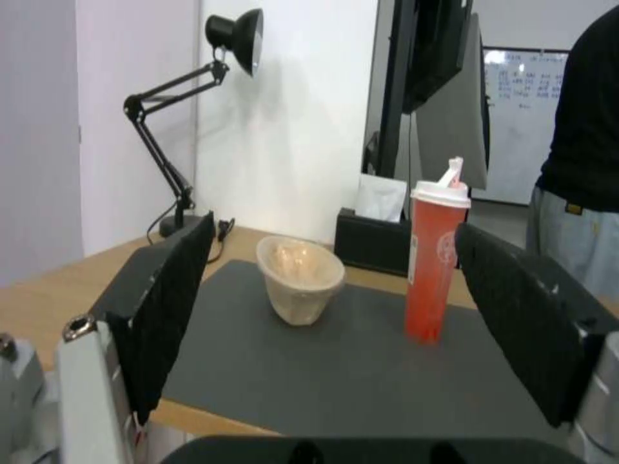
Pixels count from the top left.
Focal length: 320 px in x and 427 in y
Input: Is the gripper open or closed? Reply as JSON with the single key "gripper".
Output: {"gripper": "open"}
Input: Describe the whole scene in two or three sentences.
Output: A wooden desk with a dark grey mat holds a beige bowl and a tall red cup with a white lid, seen between two black gripper fingers. Behind them are a black desk lamp, a black box with white tissue sticking out, and monitors. A person in a black top and light jeans stands on the right, with a whiteboard with writing in the background.
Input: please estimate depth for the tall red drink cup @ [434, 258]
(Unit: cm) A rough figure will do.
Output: 47 cm
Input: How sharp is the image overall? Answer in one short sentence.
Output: The image is slightly soft, but the main objects are still easy to make out.
